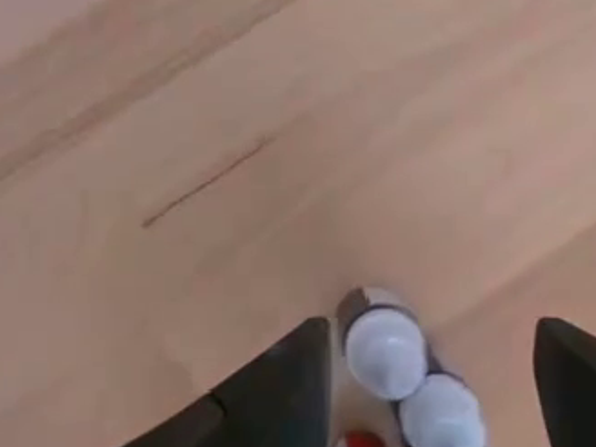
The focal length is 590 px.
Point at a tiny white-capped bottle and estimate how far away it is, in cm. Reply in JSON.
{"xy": [380, 335], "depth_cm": 13.3}
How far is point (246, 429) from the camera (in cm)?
7.1
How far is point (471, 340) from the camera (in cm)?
16.5
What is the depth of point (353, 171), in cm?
15.4
